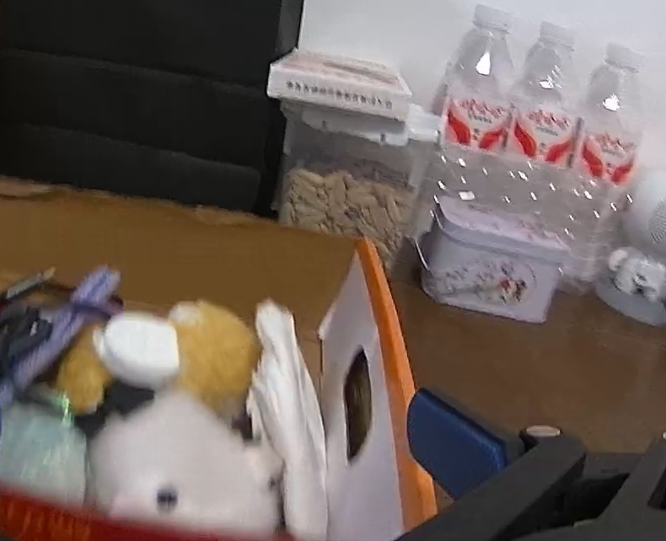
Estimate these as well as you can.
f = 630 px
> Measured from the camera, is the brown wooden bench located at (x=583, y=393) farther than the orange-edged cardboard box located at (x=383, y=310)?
Yes.
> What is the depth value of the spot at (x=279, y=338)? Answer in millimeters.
Around 234 mm.
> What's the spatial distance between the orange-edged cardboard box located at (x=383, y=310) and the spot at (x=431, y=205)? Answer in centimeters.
About 27.9 cm.
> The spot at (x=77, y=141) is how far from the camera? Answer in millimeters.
Its depth is about 481 mm.
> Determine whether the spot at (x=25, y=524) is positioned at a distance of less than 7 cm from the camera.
No.
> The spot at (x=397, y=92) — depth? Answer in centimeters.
40.9 cm.
